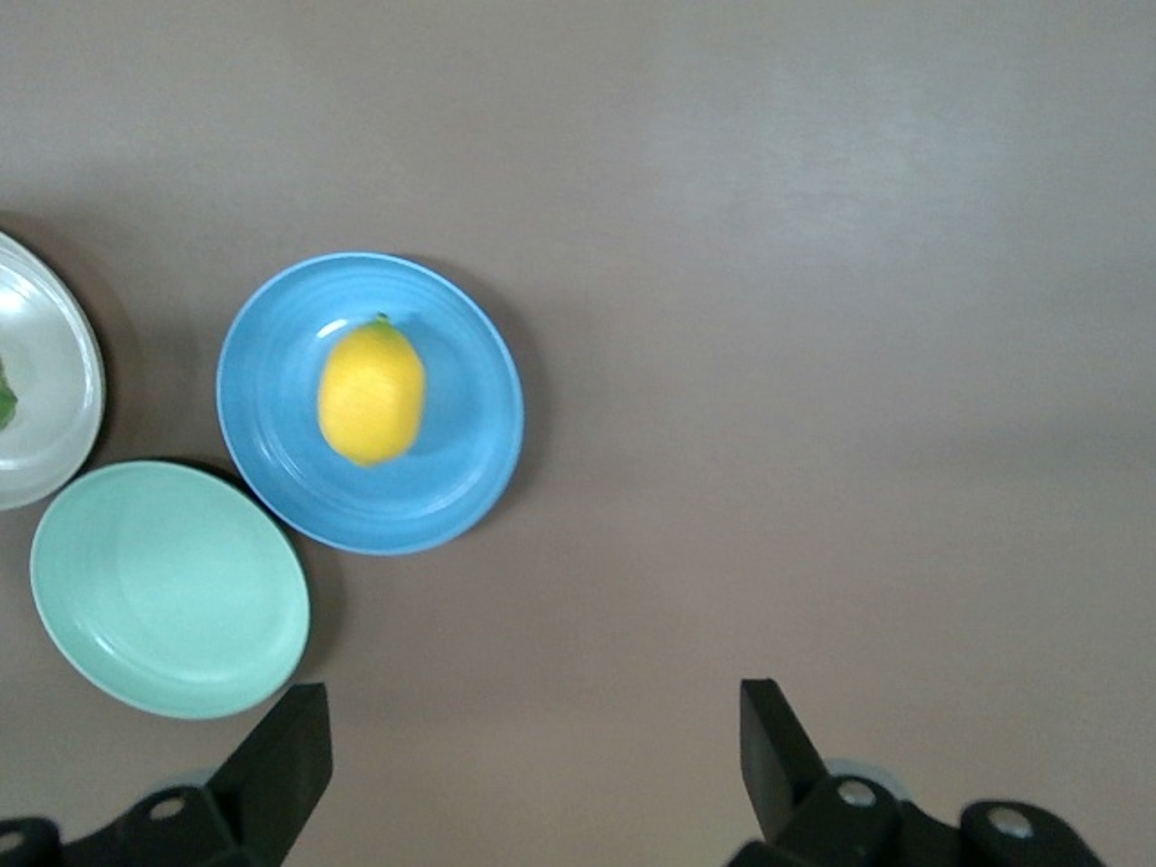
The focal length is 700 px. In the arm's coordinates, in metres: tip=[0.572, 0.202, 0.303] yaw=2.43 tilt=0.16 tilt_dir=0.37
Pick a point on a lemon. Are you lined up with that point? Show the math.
Lemon: pixel (372, 391)
Where the gripper would land: (594, 411)
Gap right in the image: about -0.124 m
Gap up in the image: about 0.025 m
Image right, in the arm's axes = (cos(yaw), sin(yaw)) = (cos(2.43), sin(2.43)) = (-0.757, 0.653)
Image up, in the arm's axes = (-sin(yaw), cos(yaw)) = (-0.653, -0.757)
Move = gap right * image right + gap up * image up = -0.124 * (-0.757, 0.653) + 0.025 * (-0.653, -0.757) = (0.078, -0.100) m
Target = tip + move = (0.572, 0.202) + (0.078, -0.100) = (0.650, 0.102) m
Length of the move = sqrt(0.078^2 + (-0.100)^2) = 0.127 m
Lined up (within 0.02 m)? 0.127 >= 0.02, so no
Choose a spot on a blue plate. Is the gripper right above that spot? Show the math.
Blue plate: pixel (472, 468)
Where the gripper would land: (594, 411)
Gap right in the image: about -0.079 m
Gap up in the image: about -0.035 m
Image right, in the arm's axes = (cos(yaw), sin(yaw)) = (cos(2.43), sin(2.43)) = (-0.757, 0.653)
Image up, in the arm's axes = (-sin(yaw), cos(yaw)) = (-0.653, -0.757)
Move = gap right * image right + gap up * image up = -0.079 * (-0.757, 0.653) + (-0.035) * (-0.653, -0.757) = (0.083, -0.025) m
Target = tip + move = (0.572, 0.202) + (0.083, -0.025) = (0.655, 0.177) m
Length of the move = sqrt(0.083^2 + (-0.025)^2) = 0.087 m
Lined up (within 0.02 m)? 0.087 >= 0.02, so no
